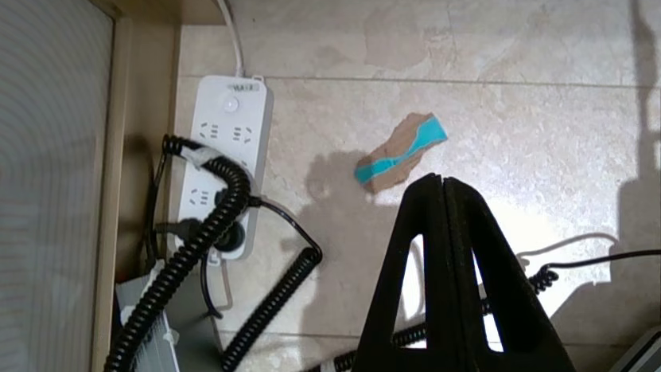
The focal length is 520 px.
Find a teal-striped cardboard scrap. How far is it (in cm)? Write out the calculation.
Pixel: (401, 153)
Edges: (363, 187), (437, 119)
Span in pixels = √((437 − 363)² + (187 − 119)²) = 100 px
Actual span ≈ 13.1 cm
Distance from the camera = focal length × actual span / span in pixels = 520 × 13.1 / 100 = 68.1 cm
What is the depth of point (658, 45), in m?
0.67
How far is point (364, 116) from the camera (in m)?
0.68
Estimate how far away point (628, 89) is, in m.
0.67
